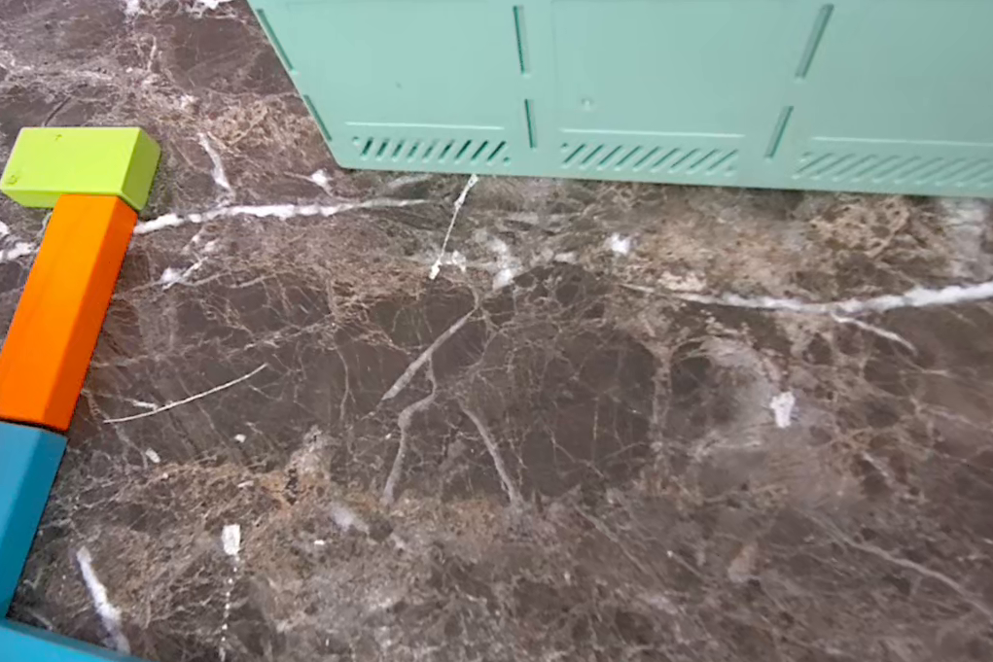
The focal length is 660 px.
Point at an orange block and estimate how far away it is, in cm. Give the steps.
Pixel: (36, 384)
Edges: (22, 423), (103, 196)
Span in pixels = √((103 − 22)² + (423 − 196)²) = 241 px
Physical span ≈ 8.9 cm
Distance from the camera = focal length × physical span ÷ span in pixels = 660 × 8.9 ÷ 241 = 24.4 cm
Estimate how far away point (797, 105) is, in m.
0.20
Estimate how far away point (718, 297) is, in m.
0.23
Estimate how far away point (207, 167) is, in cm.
28.2
